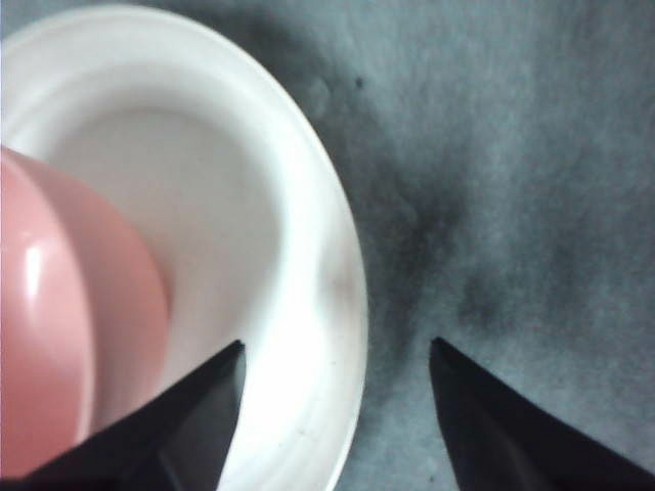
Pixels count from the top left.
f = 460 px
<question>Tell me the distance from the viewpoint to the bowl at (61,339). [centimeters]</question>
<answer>18.4cm</answer>
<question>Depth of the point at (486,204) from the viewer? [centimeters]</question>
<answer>14.1cm</answer>
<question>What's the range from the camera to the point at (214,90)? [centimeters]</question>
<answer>16.1cm</answer>
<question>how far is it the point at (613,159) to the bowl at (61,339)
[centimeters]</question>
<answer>20.4cm</answer>
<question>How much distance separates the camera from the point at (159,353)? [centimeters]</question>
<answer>16.2cm</answer>
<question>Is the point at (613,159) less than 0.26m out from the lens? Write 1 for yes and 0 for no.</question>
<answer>1</answer>
